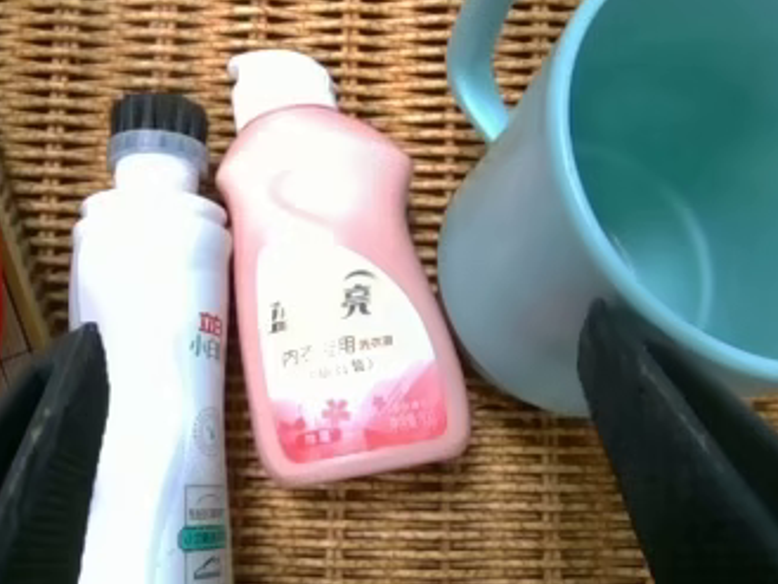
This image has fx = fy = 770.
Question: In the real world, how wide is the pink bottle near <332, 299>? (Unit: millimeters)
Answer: 47 millimeters

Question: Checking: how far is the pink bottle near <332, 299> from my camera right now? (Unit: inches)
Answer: 7.2 inches

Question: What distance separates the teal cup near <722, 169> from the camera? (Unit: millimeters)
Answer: 178 millimeters

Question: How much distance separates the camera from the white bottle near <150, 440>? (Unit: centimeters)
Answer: 17.9 centimeters

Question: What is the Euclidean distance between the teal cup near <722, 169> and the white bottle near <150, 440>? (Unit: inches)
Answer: 5.8 inches

